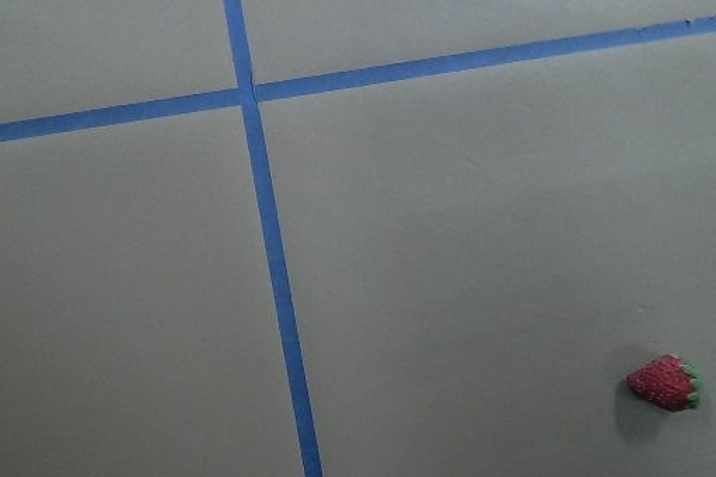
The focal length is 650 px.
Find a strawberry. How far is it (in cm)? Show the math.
Pixel: (664, 380)
Edge pixels: (655, 404), (678, 358)
Span in the image = sqrt((678 - 655)^2 + (404 - 358)^2) = 51 px
Real span: about 2.8 cm
Distance = focal length * real span / span in the image = 650 * 2.8 / 51 = 35.7 cm
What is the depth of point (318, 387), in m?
0.369
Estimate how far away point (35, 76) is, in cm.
36.3
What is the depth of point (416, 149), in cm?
37.5
